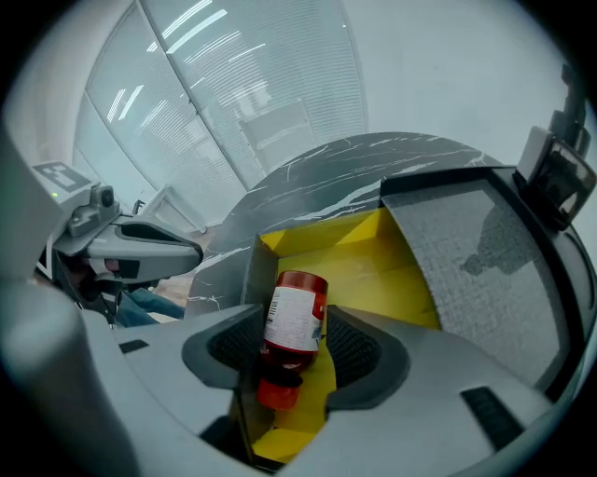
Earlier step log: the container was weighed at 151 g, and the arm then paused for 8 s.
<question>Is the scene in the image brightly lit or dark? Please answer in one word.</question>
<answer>Bright</answer>
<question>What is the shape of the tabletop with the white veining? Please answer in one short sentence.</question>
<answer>The tabletop has a rounded edge.</answer>
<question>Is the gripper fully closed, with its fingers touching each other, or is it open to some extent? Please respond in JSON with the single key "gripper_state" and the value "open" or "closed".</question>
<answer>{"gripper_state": "open"}</answer>
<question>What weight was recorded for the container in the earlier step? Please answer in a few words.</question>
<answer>151 g</answer>
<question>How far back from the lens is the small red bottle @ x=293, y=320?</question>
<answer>Approximately 91 mm.</answer>
